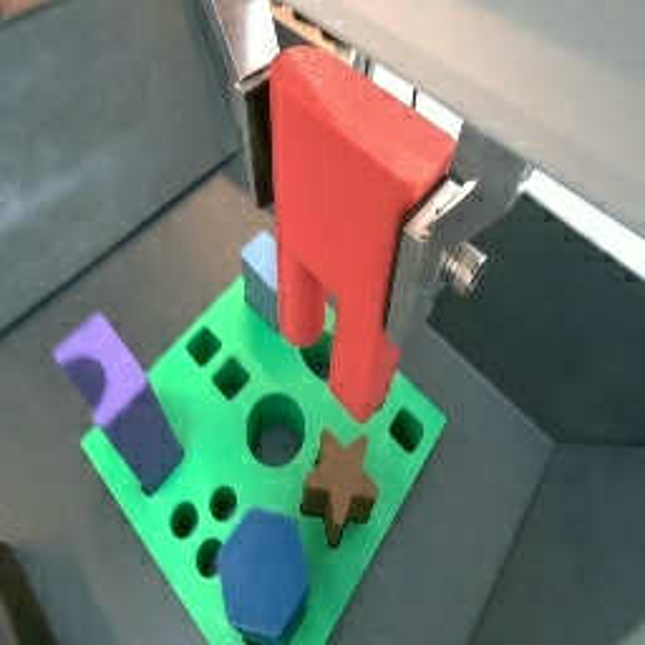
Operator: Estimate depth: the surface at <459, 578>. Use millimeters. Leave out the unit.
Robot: 346
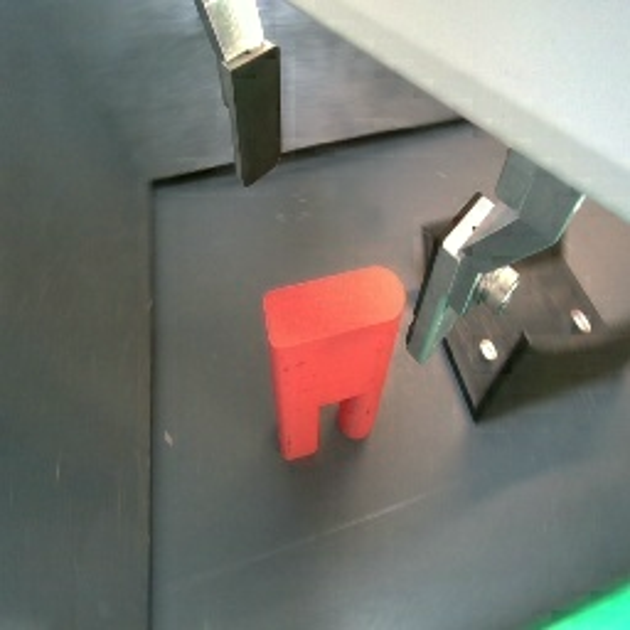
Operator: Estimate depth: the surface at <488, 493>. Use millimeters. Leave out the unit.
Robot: 234
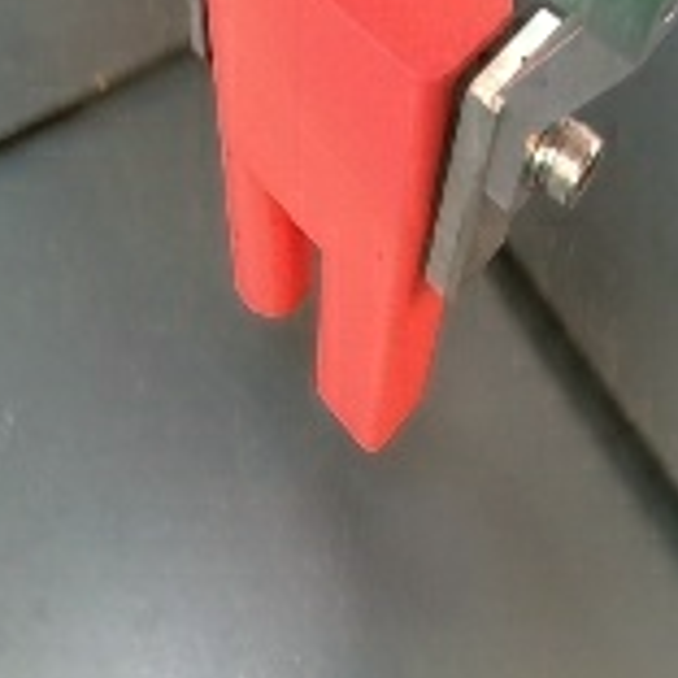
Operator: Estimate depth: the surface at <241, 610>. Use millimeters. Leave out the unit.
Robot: 205
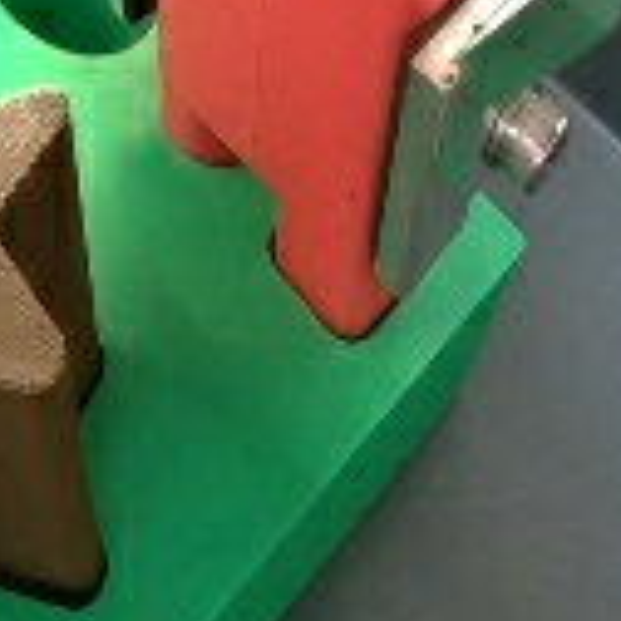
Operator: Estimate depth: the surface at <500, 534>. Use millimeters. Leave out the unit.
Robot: 193
